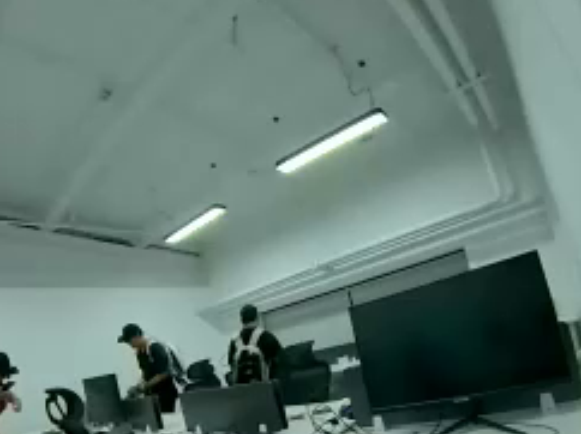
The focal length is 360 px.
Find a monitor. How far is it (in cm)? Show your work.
Pixel: (478, 334)
Opposite edges: (440, 282), (479, 408)
Apparent size = sqrt((479 - 440)^2 + (408 - 282)^2) = 132 px
Actual size: about 37.3 cm
Depth = focal length * actual size / apparent size = 360 * 37.3 / 132 = 101.7 cm
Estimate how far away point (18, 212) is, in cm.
342.5
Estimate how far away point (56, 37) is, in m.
1.84
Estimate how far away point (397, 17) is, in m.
2.51
